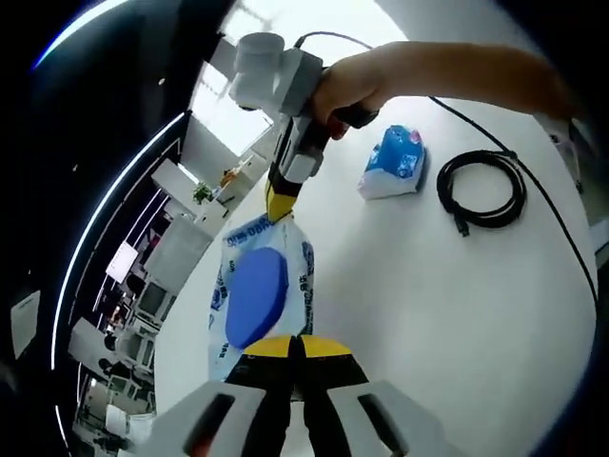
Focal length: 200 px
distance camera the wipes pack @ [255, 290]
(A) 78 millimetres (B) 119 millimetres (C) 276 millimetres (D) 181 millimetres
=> (D) 181 millimetres
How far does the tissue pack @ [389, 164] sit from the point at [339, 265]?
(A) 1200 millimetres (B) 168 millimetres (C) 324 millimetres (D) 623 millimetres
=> (B) 168 millimetres
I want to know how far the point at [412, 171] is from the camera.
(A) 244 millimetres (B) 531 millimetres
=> (A) 244 millimetres
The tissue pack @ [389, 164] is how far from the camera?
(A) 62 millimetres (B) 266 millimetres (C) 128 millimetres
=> (B) 266 millimetres
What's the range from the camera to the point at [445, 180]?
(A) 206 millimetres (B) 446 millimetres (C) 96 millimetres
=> (A) 206 millimetres
